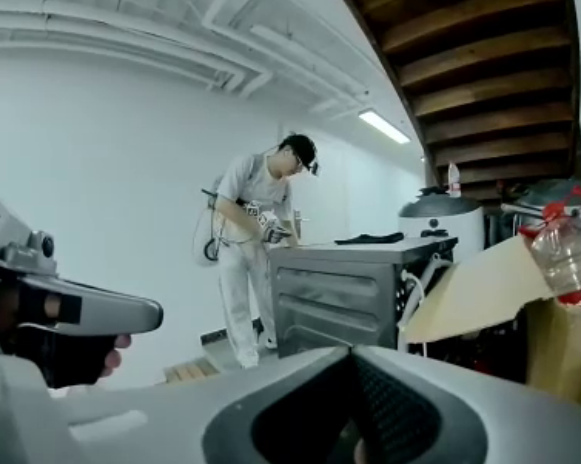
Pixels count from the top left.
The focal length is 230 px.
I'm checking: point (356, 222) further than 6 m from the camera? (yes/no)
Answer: No.
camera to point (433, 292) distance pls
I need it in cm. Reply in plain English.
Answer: Seen from the camera, point (433, 292) lies at a depth of 47.5 cm.
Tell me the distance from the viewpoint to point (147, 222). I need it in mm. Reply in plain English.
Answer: Point (147, 222) has a depth from the camera of 1732 mm.
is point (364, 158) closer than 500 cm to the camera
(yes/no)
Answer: Yes.
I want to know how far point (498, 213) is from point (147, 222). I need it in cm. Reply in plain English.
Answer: The distance from point (498, 213) to point (147, 222) is 288.3 cm.
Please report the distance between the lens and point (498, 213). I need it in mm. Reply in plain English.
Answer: The distance between the lens and point (498, 213) is 1486 mm.
